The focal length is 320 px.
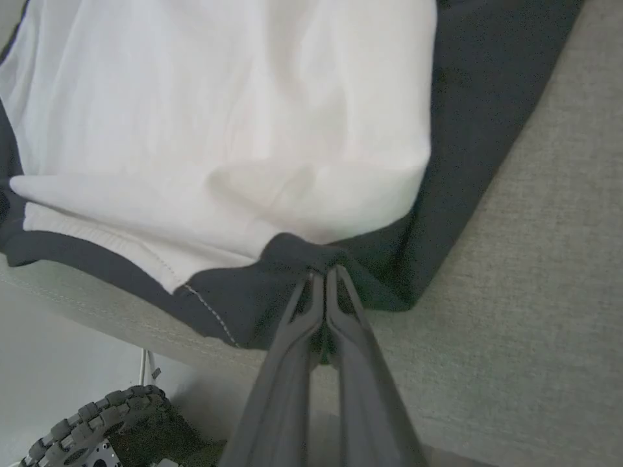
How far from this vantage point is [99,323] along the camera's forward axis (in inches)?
7.82

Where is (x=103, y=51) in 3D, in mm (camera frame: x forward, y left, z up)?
(197, 128, 112)

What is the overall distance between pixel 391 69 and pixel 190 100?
105 millimetres

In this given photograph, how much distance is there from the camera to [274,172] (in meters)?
0.138

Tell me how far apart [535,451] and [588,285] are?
0.060 meters

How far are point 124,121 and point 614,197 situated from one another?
0.230 metres

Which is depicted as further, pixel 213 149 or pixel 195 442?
pixel 195 442

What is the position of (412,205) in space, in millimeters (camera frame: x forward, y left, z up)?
(120, -38, 10)

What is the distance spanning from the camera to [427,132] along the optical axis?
0.113m

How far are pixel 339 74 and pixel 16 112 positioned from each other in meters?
0.242

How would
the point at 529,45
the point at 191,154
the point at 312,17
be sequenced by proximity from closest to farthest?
the point at 529,45
the point at 312,17
the point at 191,154

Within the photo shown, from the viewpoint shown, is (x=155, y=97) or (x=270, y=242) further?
(x=155, y=97)

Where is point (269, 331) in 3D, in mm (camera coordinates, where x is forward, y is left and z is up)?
(123, 16, -37)

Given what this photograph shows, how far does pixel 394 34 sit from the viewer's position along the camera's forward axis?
0.382 ft

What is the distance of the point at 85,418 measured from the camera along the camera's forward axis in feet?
1.374

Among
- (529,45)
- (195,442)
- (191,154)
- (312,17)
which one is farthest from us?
(195,442)

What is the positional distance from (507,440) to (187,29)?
0.781 feet

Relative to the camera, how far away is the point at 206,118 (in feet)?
0.528

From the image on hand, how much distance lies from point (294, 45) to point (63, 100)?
0.551 ft

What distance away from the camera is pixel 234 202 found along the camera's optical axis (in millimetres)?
138

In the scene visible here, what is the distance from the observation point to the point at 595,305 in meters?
0.102

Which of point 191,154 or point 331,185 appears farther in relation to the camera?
point 191,154

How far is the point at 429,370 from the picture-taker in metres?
0.120
